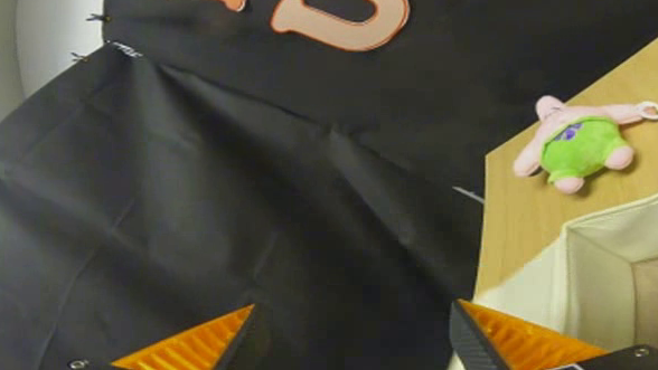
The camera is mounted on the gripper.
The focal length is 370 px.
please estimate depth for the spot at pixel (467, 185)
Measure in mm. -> The camera is 988 mm from the spot at pixel (467, 185).
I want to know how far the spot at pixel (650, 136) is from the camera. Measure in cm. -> It's about 36.2 cm away.
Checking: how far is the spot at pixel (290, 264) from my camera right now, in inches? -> 30.8 in, roughly.
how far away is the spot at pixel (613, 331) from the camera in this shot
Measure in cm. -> About 22.3 cm from the camera.
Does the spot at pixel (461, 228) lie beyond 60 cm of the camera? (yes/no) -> yes
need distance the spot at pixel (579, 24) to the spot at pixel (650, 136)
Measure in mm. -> ~357 mm
